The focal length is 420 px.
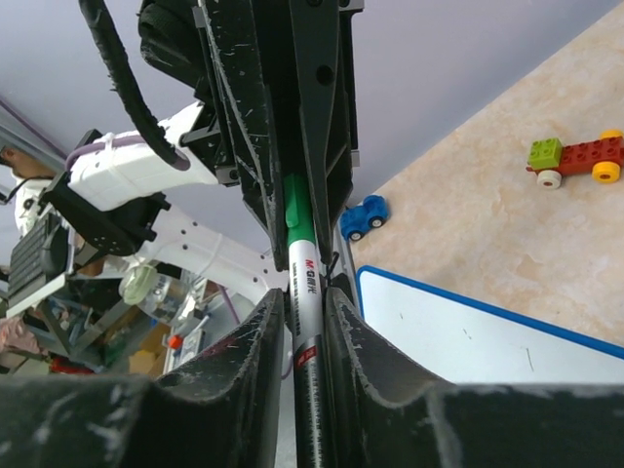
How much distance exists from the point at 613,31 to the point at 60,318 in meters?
4.204

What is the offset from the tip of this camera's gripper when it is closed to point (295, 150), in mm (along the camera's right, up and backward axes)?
(-5, 58, -35)

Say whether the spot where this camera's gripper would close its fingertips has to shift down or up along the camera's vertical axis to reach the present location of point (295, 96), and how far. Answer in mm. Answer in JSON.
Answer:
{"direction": "up", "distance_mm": 83}

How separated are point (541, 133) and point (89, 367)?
13.594ft

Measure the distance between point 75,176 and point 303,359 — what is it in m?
0.400

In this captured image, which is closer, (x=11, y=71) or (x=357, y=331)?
(x=357, y=331)

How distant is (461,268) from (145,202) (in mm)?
423

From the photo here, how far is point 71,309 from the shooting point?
3.796m

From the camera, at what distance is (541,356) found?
295 mm

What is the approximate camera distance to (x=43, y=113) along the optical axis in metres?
0.730

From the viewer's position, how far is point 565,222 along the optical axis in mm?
506

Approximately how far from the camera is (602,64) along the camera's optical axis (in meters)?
0.590

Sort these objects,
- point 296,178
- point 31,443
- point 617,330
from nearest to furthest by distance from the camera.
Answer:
1. point 31,443
2. point 296,178
3. point 617,330

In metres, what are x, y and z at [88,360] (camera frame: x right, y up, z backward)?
(-1.992, -1.124, -3.742)

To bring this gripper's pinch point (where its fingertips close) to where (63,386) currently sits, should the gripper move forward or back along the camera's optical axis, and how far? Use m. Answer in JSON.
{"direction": "back", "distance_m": 0.115}

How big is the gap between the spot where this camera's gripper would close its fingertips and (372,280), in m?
0.314

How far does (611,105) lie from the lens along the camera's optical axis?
543mm

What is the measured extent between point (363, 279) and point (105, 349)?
4.015 m

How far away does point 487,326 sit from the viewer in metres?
0.332

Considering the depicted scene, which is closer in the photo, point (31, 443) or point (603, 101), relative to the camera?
point (31, 443)

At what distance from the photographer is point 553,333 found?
11.18 inches

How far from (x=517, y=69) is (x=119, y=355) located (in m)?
3.646

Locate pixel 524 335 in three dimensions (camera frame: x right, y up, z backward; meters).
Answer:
(0.155, -0.074, -0.304)

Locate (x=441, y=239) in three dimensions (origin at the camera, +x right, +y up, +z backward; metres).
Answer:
(0.196, -0.008, -0.636)

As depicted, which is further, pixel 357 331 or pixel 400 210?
pixel 400 210

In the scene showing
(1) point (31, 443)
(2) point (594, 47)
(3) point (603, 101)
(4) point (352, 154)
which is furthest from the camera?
(2) point (594, 47)

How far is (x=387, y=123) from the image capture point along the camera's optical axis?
789mm
